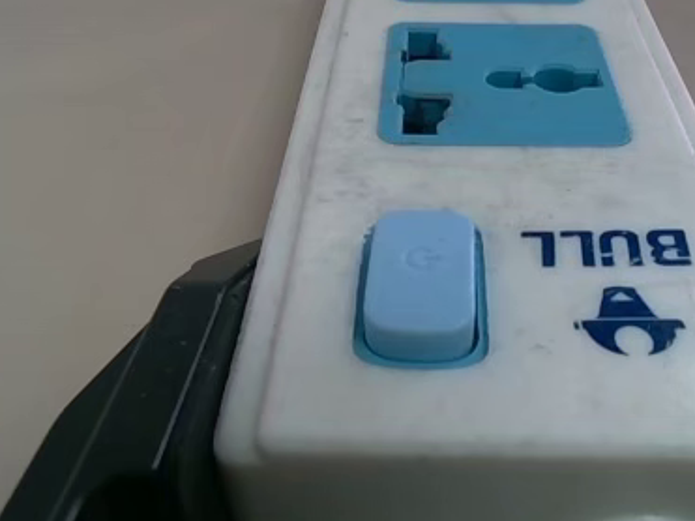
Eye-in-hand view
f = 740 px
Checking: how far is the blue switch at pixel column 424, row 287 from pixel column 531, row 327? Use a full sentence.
The real-world distance between the blue switch at pixel column 424, row 287 and pixel column 531, row 327 is approximately 11 mm.
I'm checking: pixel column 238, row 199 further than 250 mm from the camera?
No.
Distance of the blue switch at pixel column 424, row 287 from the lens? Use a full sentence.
Measured from the camera, the blue switch at pixel column 424, row 287 is 71 mm away.
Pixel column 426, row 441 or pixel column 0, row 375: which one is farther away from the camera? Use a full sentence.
As for pixel column 426, row 441 and pixel column 0, row 375, the farther away is pixel column 0, row 375.
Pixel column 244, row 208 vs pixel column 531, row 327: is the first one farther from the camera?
Yes.
